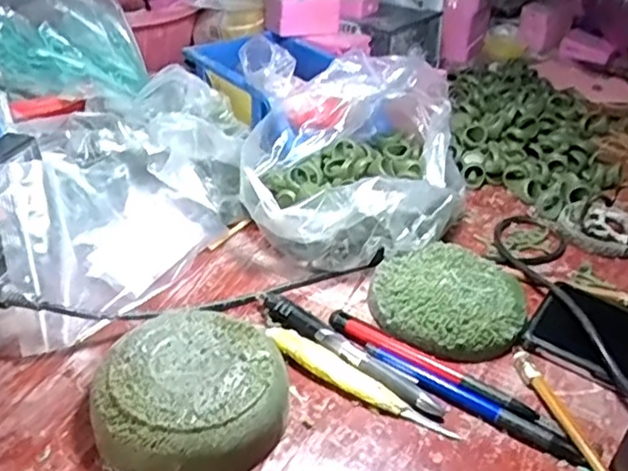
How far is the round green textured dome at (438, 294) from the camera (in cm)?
45.9
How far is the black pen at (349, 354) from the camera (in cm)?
41.9
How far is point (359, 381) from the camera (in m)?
0.40
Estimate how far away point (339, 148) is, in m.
0.49
